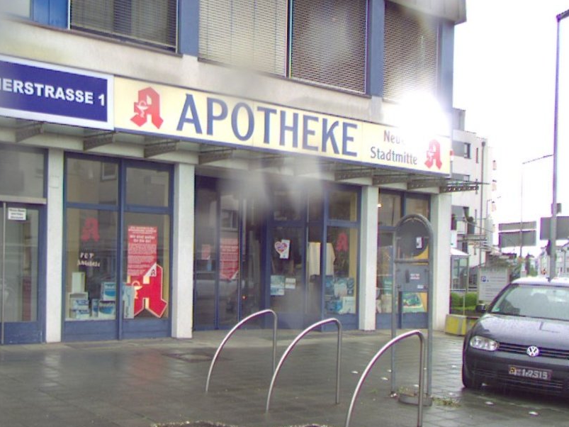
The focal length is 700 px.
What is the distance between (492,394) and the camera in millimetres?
9009

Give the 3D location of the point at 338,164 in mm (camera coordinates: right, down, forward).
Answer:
(1041, -949, 15150)

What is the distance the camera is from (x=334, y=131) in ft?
49.0

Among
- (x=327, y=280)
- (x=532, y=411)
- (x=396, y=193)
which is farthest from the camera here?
(x=396, y=193)

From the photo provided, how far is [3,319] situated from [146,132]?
3896 mm

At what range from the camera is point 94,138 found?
1100 cm

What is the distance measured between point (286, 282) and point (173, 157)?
443 cm

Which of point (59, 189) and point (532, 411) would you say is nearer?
point (532, 411)

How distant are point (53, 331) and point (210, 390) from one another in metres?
4.32

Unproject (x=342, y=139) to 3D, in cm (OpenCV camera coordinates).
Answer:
(111, -143, 1509)

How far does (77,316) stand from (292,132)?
18.2 ft

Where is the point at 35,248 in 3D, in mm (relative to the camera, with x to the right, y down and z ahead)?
(-4107, 528, 11150)

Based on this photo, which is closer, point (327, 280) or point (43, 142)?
point (43, 142)

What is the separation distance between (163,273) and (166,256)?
0.34 m

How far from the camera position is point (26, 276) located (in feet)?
39.0

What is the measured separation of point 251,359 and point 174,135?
414 cm

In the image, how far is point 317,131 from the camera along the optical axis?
14591 millimetres

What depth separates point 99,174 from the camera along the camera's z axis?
45.8 feet

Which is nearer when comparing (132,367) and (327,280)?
(132,367)

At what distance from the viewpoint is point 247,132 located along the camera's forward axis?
1331 cm

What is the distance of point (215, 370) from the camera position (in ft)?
29.6

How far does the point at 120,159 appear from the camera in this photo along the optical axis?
464 inches

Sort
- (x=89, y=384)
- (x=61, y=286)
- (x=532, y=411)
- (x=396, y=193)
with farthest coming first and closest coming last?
1. (x=396, y=193)
2. (x=61, y=286)
3. (x=532, y=411)
4. (x=89, y=384)
